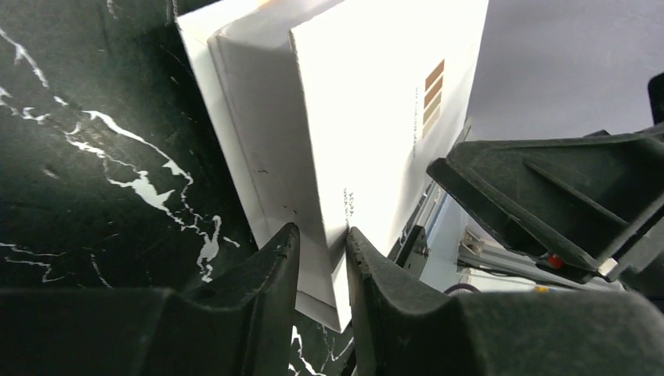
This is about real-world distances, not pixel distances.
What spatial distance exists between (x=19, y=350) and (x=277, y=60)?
8.0cm

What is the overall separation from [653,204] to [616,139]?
3.2 centimetres

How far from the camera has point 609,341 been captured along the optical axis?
0.03 m

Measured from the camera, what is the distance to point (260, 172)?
128 millimetres

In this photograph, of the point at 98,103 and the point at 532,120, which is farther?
the point at 532,120

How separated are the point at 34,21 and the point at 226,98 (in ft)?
0.17

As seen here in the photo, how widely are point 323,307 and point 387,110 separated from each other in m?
0.10

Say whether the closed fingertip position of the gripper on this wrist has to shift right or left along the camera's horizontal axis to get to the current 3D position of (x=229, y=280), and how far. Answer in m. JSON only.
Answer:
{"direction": "left", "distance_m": 0.022}

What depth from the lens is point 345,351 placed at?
29.2 centimetres

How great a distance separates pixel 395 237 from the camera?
21.0cm

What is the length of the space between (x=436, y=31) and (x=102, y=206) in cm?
16.2

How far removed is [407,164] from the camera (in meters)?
0.19

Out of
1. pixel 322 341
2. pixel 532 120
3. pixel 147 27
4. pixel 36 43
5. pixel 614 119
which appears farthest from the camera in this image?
pixel 532 120

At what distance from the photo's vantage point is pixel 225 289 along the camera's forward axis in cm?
7.8

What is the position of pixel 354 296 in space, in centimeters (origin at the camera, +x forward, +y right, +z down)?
(10.5, 0.9, 3.2)

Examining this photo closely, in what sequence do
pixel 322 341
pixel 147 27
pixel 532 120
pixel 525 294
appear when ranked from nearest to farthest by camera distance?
pixel 525 294 → pixel 147 27 → pixel 322 341 → pixel 532 120

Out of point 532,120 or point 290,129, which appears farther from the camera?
point 532,120

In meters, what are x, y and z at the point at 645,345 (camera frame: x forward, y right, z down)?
(0.031, 0.029, 0.014)

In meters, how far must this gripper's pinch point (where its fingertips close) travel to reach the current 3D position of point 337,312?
0.04

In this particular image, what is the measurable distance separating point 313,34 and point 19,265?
0.10 m

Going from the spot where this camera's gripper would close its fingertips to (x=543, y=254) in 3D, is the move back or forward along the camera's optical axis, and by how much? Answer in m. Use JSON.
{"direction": "forward", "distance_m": 0.048}

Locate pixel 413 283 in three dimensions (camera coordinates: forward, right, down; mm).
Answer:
(84, 22, 23)

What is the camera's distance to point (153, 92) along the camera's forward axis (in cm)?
11.6

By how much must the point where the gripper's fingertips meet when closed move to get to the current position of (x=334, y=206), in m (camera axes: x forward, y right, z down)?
(-0.023, 0.006, -0.012)

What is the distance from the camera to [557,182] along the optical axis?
6.29 inches

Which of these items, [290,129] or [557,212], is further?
[557,212]

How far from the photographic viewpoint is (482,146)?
6.67 inches
